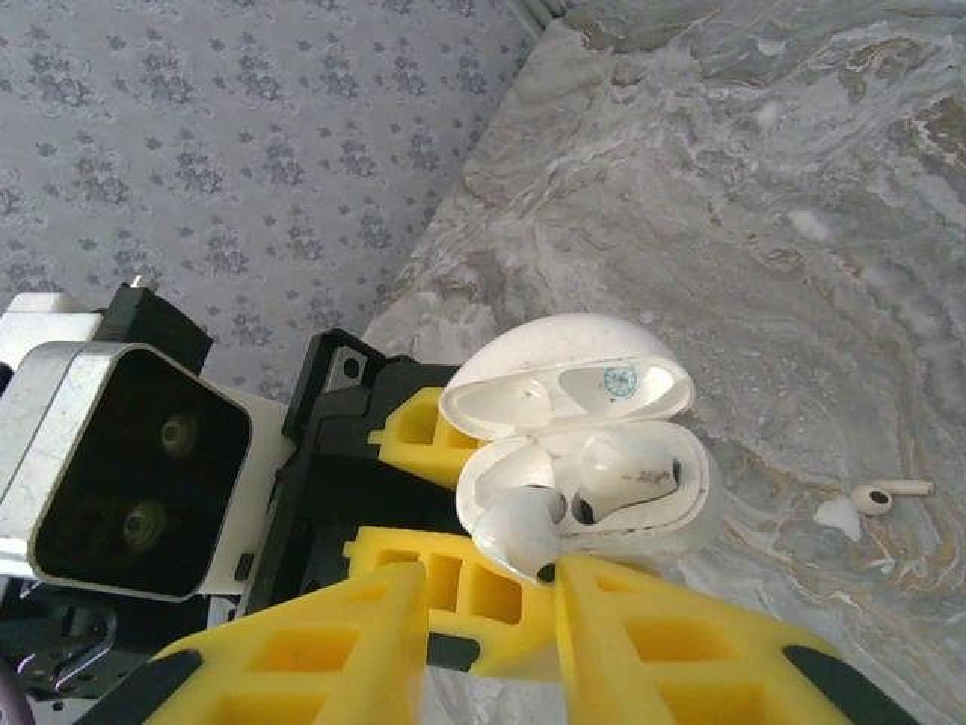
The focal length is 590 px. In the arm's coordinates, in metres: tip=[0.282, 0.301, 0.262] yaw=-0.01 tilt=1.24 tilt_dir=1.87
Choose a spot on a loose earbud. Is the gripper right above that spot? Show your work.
Loose earbud: at (883, 496)
Spot straight below the gripper: (503, 590)
Gap right in the picture ≈ 0.036 m
Gap up in the picture ≈ 0.085 m
Picture right, in the arm's axes = (cos(yaw), sin(yaw)) = (cos(-0.01), sin(-0.01)) = (1.000, -0.010)
Picture up, in the arm's axes = (-sin(yaw), cos(yaw)) = (0.010, 1.000)
Move = gap right × picture right + gap up × picture up = 0.036 × (1.000, -0.010) + 0.085 × (0.010, 1.000) = (0.037, 0.085) m
Target = tip + move = (0.282, 0.301) + (0.037, 0.085) = (0.319, 0.386) m
Length of the move = √(0.037² + 0.085²) = 0.093 m
Lined up (within 0.02 m)? 0.093 ≥ 0.02, so no
